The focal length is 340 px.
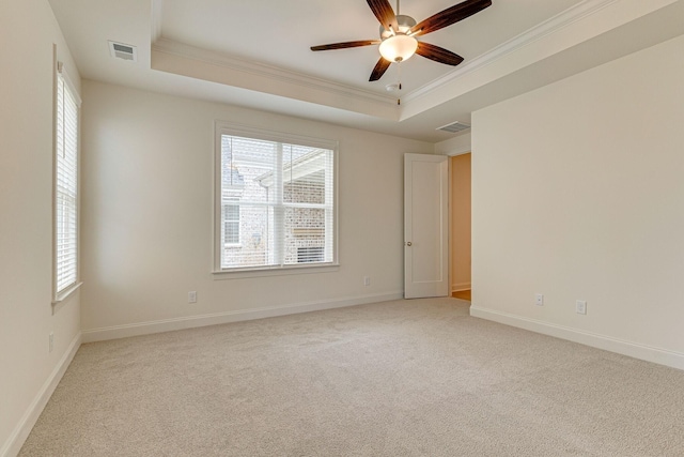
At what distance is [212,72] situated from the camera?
138 inches

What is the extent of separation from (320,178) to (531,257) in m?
2.88

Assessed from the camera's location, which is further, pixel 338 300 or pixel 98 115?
pixel 338 300

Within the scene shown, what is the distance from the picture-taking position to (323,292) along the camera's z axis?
4.84 metres

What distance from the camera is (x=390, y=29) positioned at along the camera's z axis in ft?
8.01

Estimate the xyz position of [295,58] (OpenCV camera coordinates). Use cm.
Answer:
(-49, -179, 357)

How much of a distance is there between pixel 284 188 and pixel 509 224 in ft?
9.43

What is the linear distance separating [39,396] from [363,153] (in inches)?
174

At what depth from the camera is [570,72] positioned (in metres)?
3.31

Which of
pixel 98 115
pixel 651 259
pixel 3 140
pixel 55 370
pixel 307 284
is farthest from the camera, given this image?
pixel 307 284

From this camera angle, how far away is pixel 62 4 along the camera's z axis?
235 cm

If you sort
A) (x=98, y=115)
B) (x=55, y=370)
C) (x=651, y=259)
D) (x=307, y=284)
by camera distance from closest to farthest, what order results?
(x=55, y=370), (x=651, y=259), (x=98, y=115), (x=307, y=284)

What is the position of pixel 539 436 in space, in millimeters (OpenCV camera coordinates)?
(1073, 1128, 1839)

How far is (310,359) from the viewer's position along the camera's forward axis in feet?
9.71

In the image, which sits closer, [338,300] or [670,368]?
[670,368]

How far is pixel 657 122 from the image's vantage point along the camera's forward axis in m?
2.84

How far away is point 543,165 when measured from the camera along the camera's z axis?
12.1 ft

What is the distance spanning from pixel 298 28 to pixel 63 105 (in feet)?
6.68

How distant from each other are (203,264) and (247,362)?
158 centimetres

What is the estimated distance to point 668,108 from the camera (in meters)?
2.78

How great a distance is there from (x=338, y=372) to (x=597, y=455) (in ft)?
5.37

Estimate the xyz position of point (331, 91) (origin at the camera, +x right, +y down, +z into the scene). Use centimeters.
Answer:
(-13, -170, 420)
